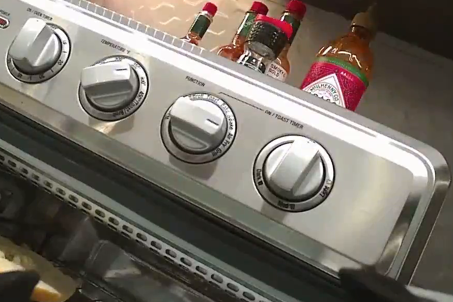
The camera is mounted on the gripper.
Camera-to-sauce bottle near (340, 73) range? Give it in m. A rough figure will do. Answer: The sauce bottle near (340, 73) sits about 0.53 m away.
